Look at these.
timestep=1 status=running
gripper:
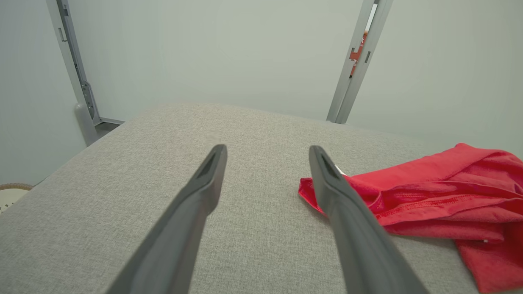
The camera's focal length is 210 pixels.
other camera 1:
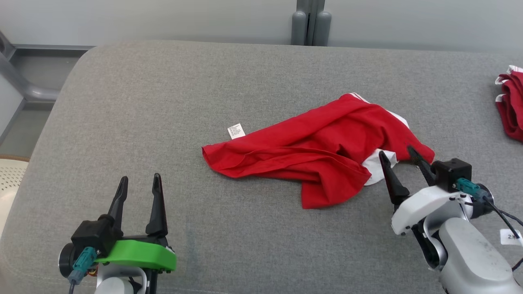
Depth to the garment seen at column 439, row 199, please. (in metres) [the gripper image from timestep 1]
approximately 0.213 m

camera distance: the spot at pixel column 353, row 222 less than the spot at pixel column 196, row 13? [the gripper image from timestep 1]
yes

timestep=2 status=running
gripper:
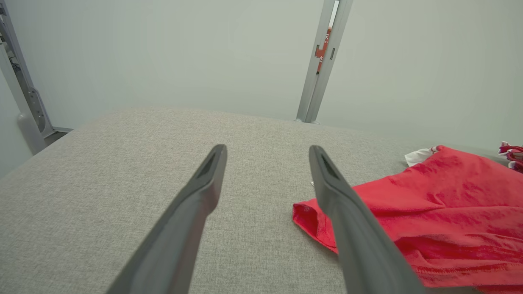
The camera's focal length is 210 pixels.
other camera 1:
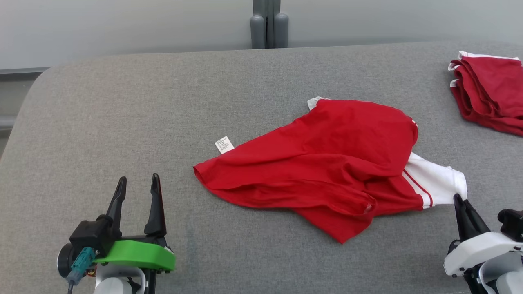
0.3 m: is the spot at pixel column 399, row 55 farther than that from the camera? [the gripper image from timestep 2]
yes

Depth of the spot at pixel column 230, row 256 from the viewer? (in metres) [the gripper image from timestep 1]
approximately 0.193 m

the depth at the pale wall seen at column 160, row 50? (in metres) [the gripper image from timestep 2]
approximately 0.642 m

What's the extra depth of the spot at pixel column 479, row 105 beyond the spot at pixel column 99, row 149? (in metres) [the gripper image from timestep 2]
approximately 0.451 m

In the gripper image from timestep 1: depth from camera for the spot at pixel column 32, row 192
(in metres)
approximately 0.234 m

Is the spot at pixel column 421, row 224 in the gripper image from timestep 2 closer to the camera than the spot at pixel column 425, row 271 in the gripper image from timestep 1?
no

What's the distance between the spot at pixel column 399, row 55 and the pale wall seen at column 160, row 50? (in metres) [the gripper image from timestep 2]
approximately 0.766 m

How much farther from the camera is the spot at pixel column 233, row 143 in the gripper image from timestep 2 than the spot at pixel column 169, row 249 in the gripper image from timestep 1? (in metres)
0.276 m

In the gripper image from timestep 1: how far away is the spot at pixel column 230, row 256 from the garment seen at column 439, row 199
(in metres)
approximately 0.221 m

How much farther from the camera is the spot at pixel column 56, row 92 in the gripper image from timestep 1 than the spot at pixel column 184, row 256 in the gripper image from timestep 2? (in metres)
0.482 m

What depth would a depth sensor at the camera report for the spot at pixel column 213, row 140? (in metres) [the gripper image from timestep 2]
approximately 0.335 m

